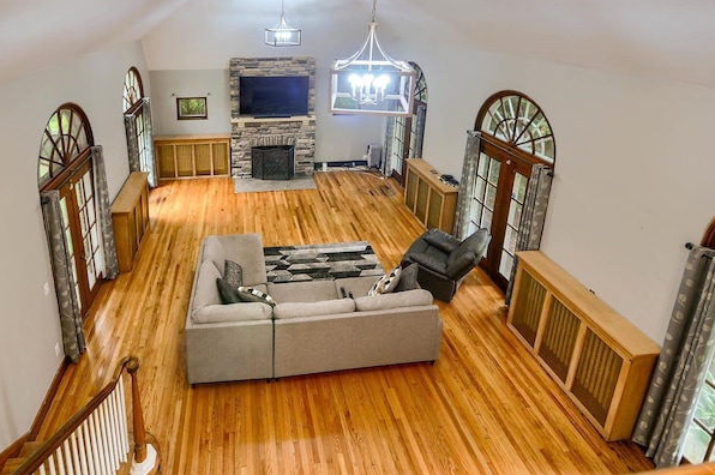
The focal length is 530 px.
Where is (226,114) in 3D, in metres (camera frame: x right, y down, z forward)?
(-2.82, -2.64, 11.47)

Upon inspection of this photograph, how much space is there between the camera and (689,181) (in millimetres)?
4227

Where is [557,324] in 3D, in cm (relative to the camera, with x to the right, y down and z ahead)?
(208, 91, 553)

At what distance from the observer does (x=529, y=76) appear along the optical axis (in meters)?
6.37

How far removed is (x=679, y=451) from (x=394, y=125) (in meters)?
8.64

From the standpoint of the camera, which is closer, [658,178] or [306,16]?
[658,178]

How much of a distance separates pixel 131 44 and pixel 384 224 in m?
5.29

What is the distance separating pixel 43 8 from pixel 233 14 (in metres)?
7.36

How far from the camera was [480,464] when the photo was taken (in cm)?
449

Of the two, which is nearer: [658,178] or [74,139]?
[658,178]

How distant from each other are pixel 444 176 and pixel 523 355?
3704mm

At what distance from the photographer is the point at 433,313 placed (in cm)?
541

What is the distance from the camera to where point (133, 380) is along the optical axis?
3.64 meters

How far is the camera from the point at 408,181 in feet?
33.1

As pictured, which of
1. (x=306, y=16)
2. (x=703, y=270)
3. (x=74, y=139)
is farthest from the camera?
(x=306, y=16)

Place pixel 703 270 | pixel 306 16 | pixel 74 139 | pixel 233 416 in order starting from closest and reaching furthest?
pixel 703 270 < pixel 233 416 < pixel 74 139 < pixel 306 16

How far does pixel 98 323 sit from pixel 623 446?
563 cm

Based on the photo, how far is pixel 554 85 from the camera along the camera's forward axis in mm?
5908

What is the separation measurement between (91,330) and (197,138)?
6089mm

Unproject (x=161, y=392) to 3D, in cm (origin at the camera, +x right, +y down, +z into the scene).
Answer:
(-189, 150, 516)

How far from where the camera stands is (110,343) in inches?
230

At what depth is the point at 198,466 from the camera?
4.35 metres

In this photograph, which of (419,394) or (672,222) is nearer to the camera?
(672,222)
